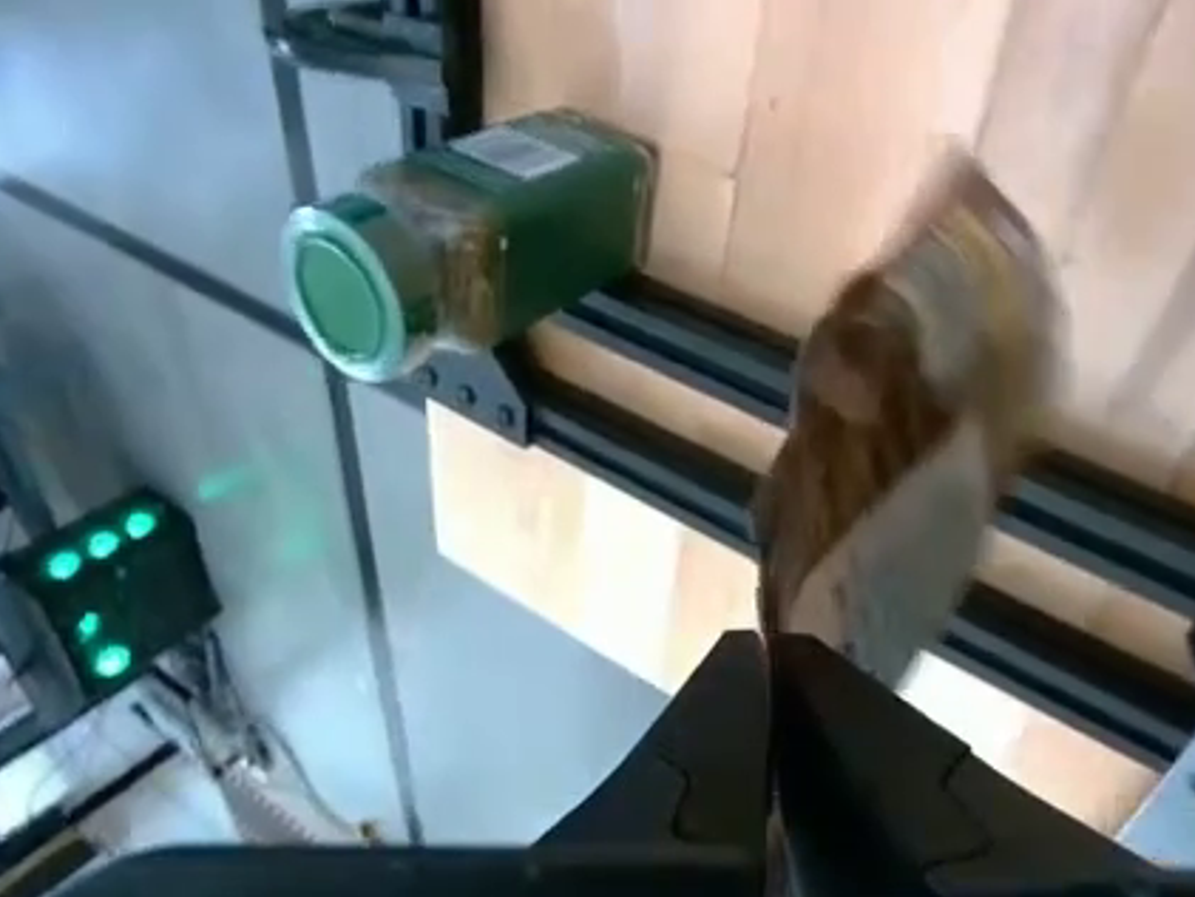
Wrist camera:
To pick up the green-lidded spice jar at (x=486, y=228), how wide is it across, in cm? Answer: ~5.1cm
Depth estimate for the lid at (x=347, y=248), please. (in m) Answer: ~0.212m
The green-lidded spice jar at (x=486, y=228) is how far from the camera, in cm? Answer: ~22.7cm
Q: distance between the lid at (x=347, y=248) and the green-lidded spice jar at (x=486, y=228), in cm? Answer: ~3.4cm
